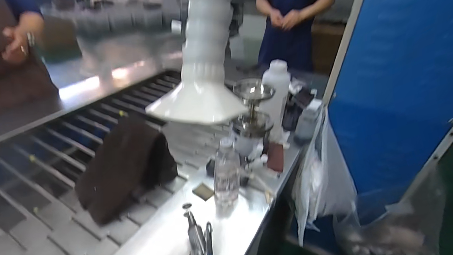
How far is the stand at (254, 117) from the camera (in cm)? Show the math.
Edges: (253, 78), (253, 138)
Real span ≈ 19.0 cm
Span in the image = 138 - 78 = 60 px
Focal length ≈ 230 px
Distance = focal length * real span / span in the image = 230 * 19.0 / 60 = 72.8 cm
